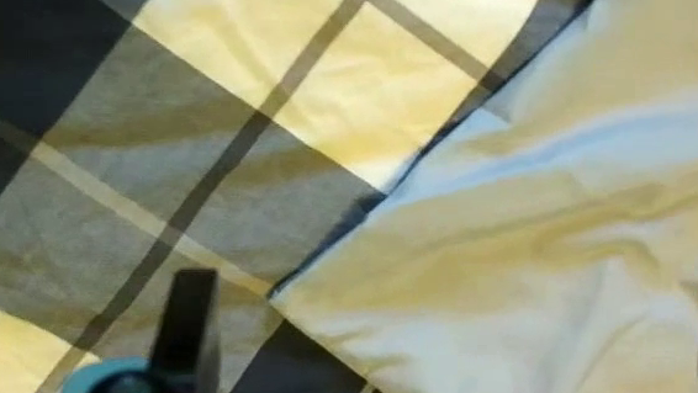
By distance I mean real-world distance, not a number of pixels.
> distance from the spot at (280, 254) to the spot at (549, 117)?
15.4 cm
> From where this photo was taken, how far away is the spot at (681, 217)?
49.9 cm
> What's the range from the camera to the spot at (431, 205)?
46.5 cm
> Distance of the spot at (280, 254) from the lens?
46.9 cm
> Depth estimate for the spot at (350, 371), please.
49.3 cm
